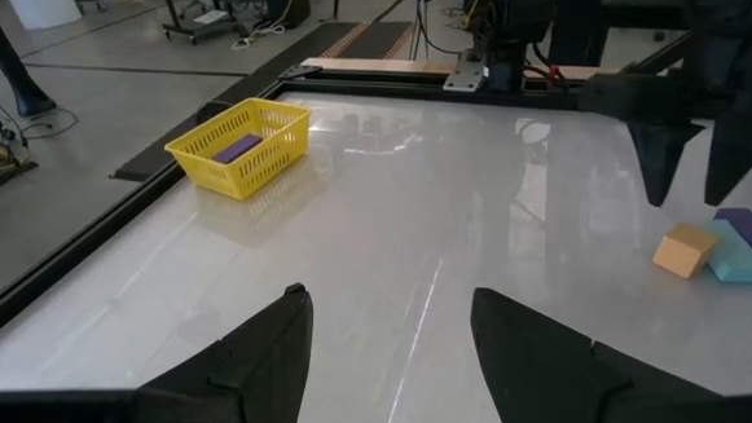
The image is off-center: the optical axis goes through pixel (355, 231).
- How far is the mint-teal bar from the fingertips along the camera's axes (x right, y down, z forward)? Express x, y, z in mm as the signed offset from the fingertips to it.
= (292, 5, 218)
